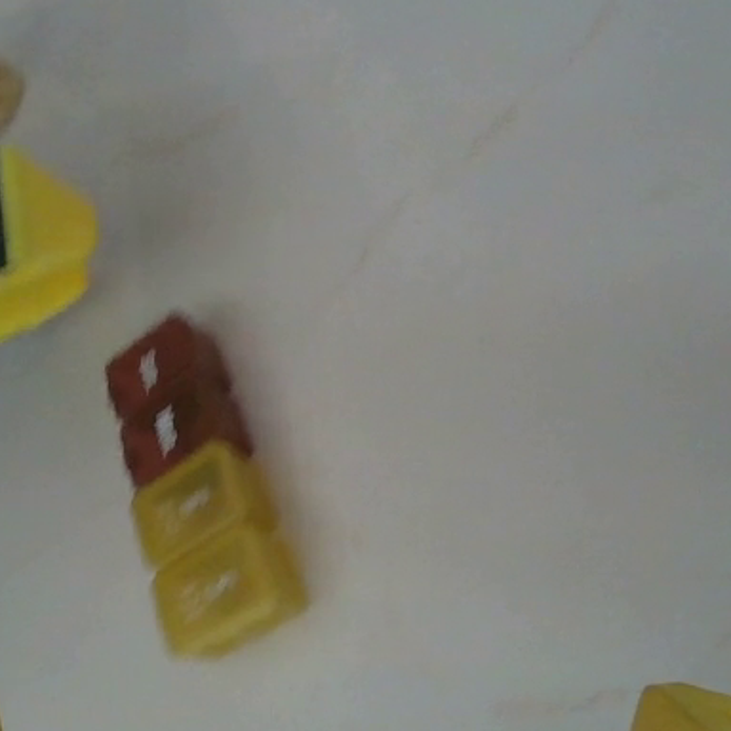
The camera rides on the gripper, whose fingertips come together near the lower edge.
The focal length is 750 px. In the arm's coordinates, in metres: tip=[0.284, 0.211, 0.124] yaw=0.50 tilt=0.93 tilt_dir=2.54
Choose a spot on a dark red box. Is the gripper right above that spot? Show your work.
Dark red box: pixel (176, 353)
Going straight down, the gripper lands at: (548, 712)
Offset right in the picture: about -0.110 m
Offset up in the picture: about 0.116 m
Picture right, in the arm's axes = (cos(yaw), sin(yaw)) = (cos(0.50), sin(0.50)) = (0.878, 0.479)
Picture up, in the arm's axes = (-sin(yaw), cos(yaw)) = (-0.479, 0.878)
Move = offset right * picture right + offset up * picture up = -0.110 * (0.878, 0.479) + 0.116 * (-0.479, 0.878) = (-0.152, 0.049) m
New position = tip + move = (0.284, 0.211) + (-0.152, 0.049) = (0.132, 0.260) m
Distance to move = sqrt((-0.152)^2 + 0.049^2) = 0.160 m
Lined up (within 0.02 m)? 0.160 >= 0.02, so no
